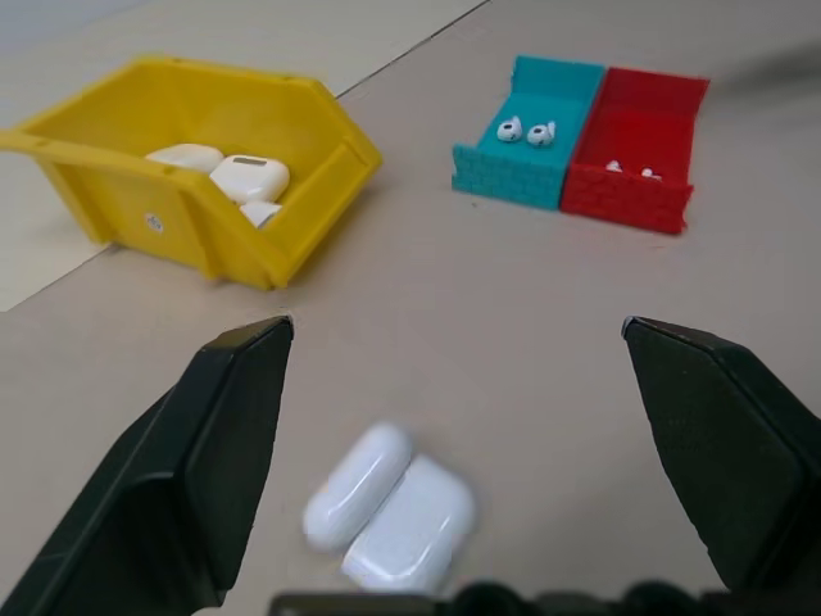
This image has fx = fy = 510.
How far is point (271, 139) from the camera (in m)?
0.33
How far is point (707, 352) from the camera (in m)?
0.08
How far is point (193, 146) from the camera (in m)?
0.35
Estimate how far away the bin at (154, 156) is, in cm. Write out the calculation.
Physical span ≈ 18.9 cm
Endpoints: (16, 128), (355, 197)
Apparent span = √((355 − 16)² + (197 − 128)²) = 346 px
Depth = focal length × physical span / apparent span = 510 × 18.9 / 346 = 27.9 cm
